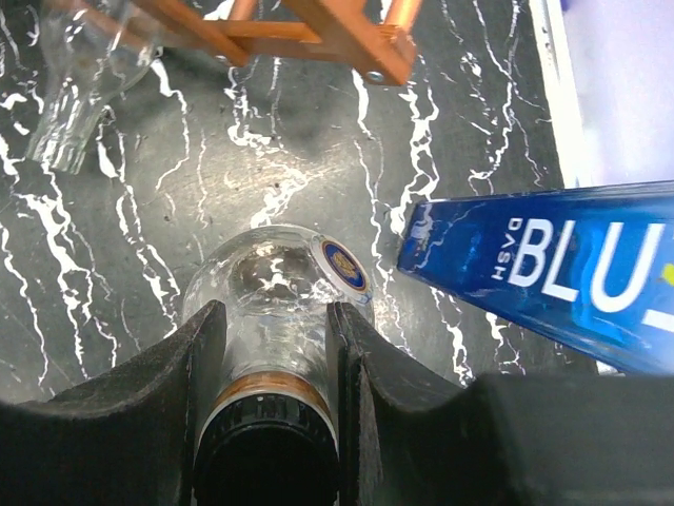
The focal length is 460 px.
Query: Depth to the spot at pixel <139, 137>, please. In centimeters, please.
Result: About 32.9cm.
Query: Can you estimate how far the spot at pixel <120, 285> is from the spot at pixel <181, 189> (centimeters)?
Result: Close to 8.7cm.
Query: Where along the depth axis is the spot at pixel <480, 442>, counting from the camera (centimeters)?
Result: That's 3.6cm.
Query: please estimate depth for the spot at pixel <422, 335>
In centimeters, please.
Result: Roughly 37.7cm from the viewpoint.
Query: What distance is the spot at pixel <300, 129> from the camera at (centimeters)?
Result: I'd say 34.7cm.
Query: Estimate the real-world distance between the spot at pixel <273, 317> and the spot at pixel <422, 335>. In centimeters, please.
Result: Roughly 24.7cm.
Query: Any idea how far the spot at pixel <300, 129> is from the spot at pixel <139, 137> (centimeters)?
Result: Approximately 12.0cm.
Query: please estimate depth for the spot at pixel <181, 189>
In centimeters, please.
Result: I'd say 33.7cm.
